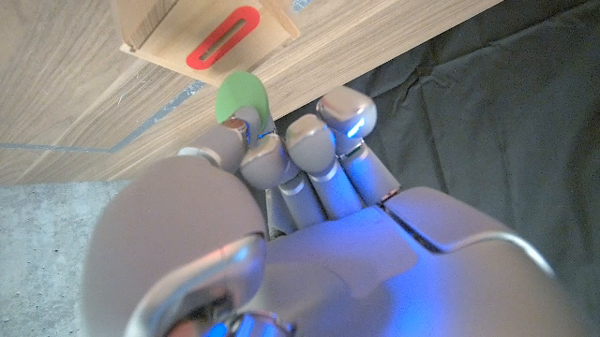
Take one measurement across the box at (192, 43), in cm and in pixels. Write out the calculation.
Actual size ≈ 10.7 cm
Endpoints: (123, 43), (284, 43)
Apparent size = 284 − 123 = 161 px
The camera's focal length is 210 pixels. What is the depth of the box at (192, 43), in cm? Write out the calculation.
Depth = focal length × actual size / apparent size = 210 × 10.7 / 161 = 14.0 cm
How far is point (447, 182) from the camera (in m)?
0.438
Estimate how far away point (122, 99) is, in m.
0.300
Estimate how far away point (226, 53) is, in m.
0.160
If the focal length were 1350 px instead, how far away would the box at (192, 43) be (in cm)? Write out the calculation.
Depth = focal length × actual size / apparent size = 1350 × 10.7 / 161 = 89.7 cm
